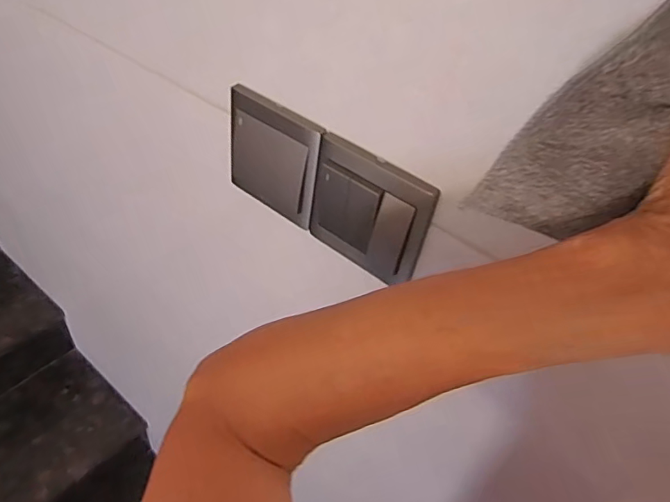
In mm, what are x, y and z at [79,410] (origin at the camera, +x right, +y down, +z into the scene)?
(-582, 362, 1120)

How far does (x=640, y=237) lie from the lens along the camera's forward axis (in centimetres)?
19.7

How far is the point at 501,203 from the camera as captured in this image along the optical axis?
0.748 feet

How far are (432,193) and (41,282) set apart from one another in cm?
111.7

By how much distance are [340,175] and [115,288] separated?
3.403ft

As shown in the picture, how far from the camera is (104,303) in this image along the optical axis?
1.18 meters

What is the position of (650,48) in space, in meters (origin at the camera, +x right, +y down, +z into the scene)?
(0.111, -0.071, 0.188)

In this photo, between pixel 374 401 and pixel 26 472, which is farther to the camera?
pixel 26 472

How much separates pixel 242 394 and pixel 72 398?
1.10m

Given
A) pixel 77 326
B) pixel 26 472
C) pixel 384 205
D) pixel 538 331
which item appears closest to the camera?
pixel 538 331

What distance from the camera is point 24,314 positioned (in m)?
1.03

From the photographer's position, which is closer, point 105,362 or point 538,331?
point 538,331

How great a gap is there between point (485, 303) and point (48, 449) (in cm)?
115.7

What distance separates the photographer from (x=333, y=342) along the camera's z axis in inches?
8.57

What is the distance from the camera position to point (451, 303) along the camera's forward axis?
0.21m

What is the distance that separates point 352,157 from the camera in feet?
1.06

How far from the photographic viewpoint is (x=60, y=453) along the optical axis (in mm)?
1053

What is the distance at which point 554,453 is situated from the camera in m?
0.56

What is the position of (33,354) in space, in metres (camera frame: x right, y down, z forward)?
(-0.607, 0.208, 0.983)

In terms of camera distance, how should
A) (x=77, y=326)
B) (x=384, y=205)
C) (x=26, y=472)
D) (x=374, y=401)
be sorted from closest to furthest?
(x=374, y=401) → (x=384, y=205) → (x=26, y=472) → (x=77, y=326)

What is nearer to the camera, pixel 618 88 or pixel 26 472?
pixel 618 88

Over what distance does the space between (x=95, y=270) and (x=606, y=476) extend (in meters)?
1.12

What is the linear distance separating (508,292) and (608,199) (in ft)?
0.20
